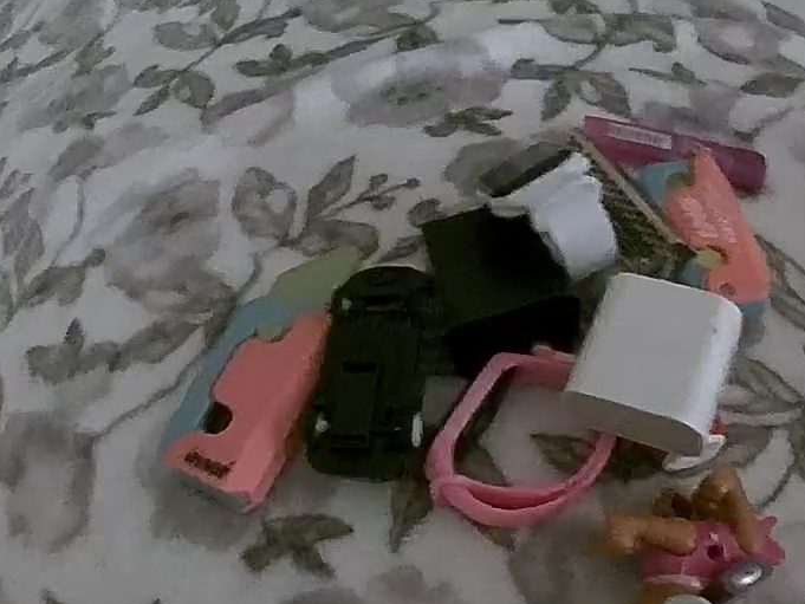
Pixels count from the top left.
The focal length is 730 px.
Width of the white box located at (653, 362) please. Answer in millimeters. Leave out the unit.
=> 42
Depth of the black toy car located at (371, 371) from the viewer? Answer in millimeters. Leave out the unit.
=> 223
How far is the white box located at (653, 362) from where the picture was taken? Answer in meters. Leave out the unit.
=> 0.199
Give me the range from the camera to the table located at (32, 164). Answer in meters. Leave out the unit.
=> 0.322
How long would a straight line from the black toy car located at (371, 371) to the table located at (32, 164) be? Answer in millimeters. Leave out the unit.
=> 258
